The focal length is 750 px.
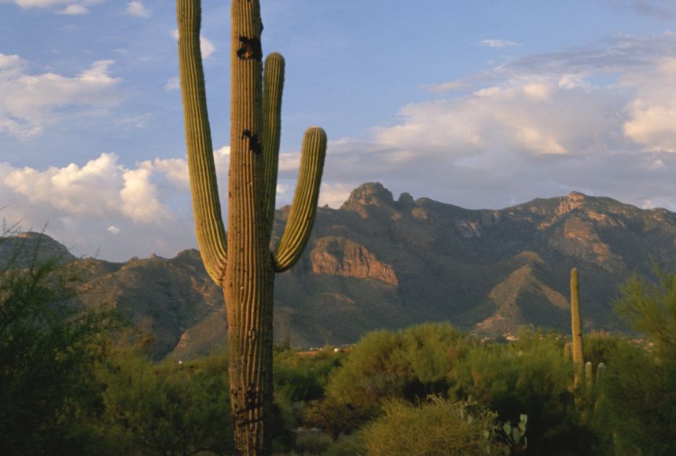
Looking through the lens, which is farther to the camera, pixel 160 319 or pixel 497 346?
pixel 160 319

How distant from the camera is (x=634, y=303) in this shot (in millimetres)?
10734

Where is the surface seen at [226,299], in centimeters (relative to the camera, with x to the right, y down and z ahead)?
(-139, 89, 941)

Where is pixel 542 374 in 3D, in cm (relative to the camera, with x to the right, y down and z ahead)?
(423, 303, 1550)

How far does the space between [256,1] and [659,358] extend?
7.33 meters

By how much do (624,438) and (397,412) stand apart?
307 centimetres

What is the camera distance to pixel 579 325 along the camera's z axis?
56.2 ft

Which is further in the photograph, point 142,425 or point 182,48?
point 142,425

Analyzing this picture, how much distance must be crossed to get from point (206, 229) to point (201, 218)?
21 cm

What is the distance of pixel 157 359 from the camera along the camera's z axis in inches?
2458

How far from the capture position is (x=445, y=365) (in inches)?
695

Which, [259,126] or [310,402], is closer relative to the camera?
[259,126]

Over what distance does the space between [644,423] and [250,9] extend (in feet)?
24.8

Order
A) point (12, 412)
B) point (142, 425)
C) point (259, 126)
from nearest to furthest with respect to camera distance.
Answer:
1. point (12, 412)
2. point (259, 126)
3. point (142, 425)

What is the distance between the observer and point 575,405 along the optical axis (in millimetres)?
14781

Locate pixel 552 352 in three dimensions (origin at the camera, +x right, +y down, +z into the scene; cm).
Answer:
(476, 276, 1662)

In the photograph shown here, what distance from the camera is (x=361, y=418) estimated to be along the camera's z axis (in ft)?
55.7

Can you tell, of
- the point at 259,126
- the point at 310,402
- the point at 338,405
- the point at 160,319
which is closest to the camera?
the point at 259,126

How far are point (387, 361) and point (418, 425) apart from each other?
8.18m

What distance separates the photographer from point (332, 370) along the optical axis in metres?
23.1

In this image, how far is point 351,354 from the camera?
1962 cm

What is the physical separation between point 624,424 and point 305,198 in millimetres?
5211

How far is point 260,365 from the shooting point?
909 cm
